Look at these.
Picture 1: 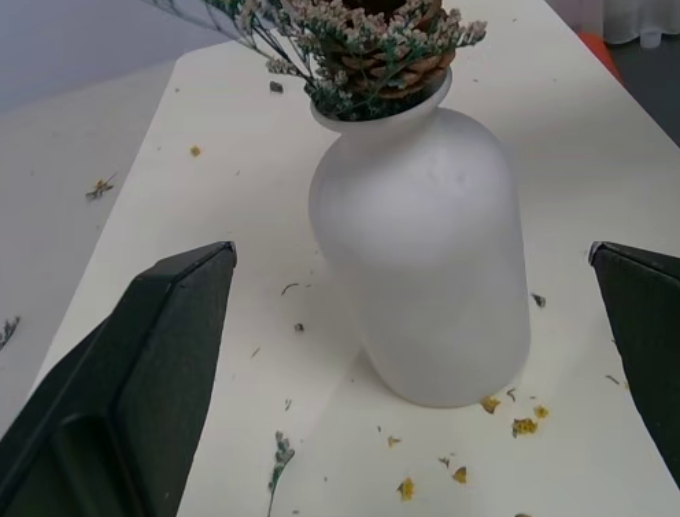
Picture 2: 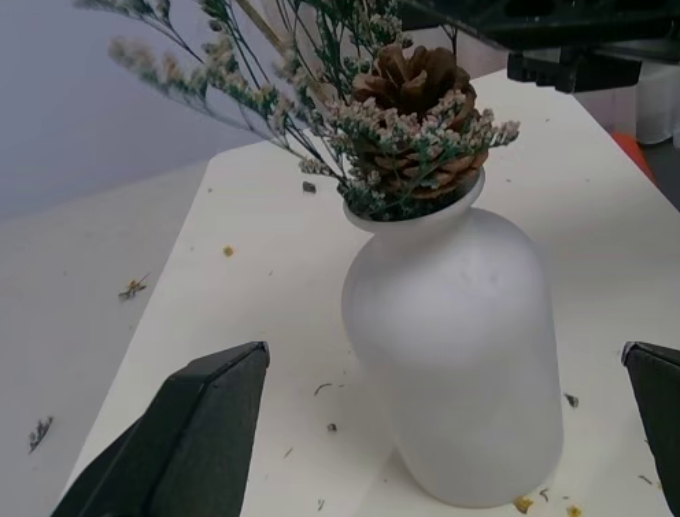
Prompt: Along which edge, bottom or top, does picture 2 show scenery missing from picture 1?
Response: top

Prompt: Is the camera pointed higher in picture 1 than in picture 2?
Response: no

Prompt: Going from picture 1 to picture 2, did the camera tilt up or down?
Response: up

